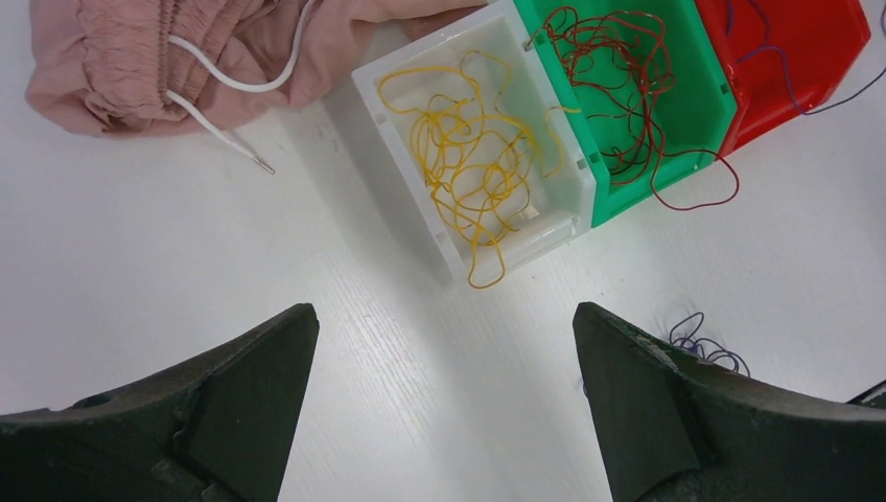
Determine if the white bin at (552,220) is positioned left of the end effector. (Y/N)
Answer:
N
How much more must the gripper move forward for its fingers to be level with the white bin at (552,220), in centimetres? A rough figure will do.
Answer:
17 centimetres
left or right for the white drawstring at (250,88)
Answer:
left
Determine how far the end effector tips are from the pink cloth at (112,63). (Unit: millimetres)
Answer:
282 millimetres
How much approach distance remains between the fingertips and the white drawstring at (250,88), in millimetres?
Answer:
205 millimetres
